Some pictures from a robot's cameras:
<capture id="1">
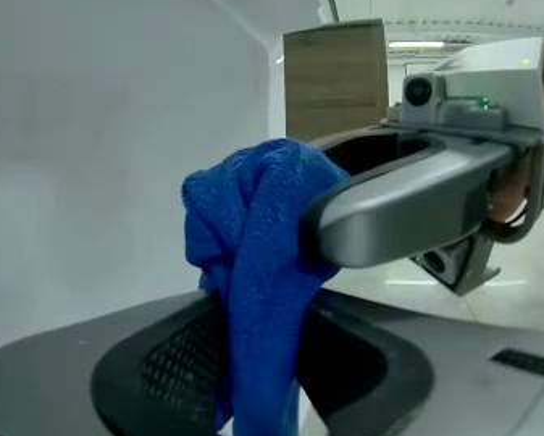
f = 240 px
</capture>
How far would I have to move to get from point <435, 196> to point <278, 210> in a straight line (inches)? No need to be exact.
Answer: 2
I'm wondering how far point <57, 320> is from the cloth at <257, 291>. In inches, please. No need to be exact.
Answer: 9
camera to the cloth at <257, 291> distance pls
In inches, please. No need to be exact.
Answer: 3
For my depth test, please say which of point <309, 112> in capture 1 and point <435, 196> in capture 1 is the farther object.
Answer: point <309, 112> in capture 1
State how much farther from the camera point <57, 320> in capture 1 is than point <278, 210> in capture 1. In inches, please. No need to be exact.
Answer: 4
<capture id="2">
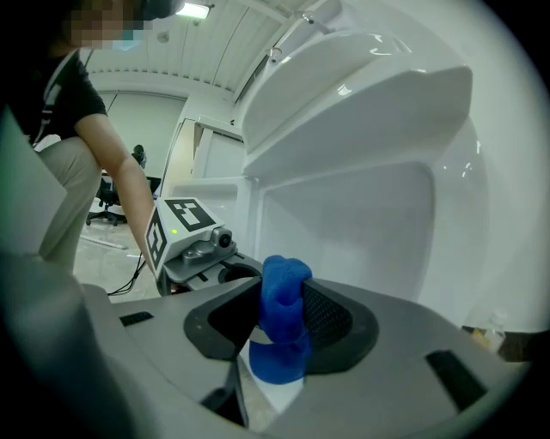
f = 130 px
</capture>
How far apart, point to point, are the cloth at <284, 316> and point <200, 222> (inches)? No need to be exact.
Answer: 5
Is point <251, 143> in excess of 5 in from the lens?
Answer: Yes.
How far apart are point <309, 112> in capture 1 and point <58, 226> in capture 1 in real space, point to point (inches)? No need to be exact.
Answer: 34
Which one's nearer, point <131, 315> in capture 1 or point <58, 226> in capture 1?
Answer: point <131, 315> in capture 1
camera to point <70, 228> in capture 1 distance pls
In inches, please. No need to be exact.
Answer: 7
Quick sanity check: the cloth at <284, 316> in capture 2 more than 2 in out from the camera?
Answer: Yes.
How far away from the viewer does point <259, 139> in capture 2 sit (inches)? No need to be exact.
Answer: 6
